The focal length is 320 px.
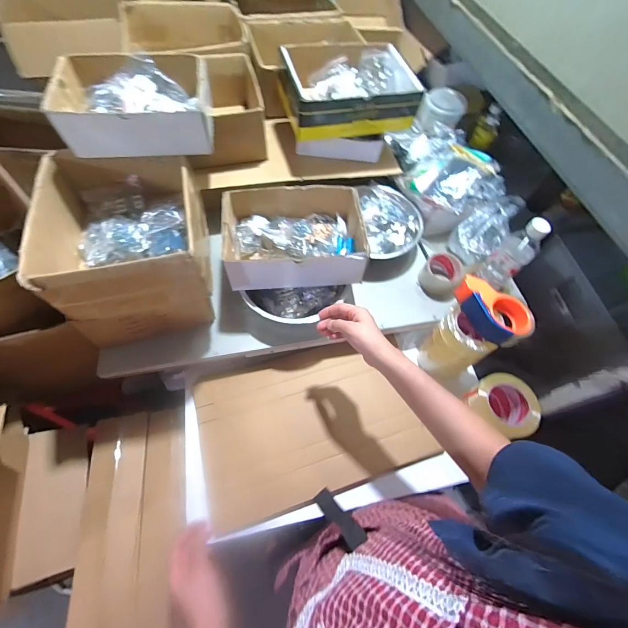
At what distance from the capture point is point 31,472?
0.723 m

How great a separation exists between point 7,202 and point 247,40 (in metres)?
0.724

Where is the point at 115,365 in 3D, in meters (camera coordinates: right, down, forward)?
(-0.421, 0.110, 0.668)

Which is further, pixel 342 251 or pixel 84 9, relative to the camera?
pixel 84 9

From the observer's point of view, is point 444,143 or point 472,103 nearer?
point 444,143

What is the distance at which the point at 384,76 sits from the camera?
2.600ft

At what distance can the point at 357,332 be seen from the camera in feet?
1.694

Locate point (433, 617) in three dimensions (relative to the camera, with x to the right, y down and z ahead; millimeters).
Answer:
(87, 221, 229)

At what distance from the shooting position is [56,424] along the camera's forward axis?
0.770 m

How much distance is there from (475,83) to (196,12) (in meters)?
0.825

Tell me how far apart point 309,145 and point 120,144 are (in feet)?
1.413

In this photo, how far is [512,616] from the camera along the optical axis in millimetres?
200

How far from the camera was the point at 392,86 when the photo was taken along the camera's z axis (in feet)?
2.632

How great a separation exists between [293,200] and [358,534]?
0.643 m

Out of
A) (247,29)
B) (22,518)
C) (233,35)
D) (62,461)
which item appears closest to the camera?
(22,518)

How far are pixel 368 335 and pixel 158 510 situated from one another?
62.2 cm

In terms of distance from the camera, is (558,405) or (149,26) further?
(149,26)

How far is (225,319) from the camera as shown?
705mm

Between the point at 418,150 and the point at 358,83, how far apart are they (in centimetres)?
25.4

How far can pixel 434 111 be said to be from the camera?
3.187 feet

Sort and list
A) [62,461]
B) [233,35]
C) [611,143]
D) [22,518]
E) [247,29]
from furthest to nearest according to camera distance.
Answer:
[233,35]
[247,29]
[62,461]
[22,518]
[611,143]

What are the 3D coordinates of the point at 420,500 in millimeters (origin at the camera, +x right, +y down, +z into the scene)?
(206, 360, 608)

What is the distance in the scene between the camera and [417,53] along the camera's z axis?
108.8 centimetres
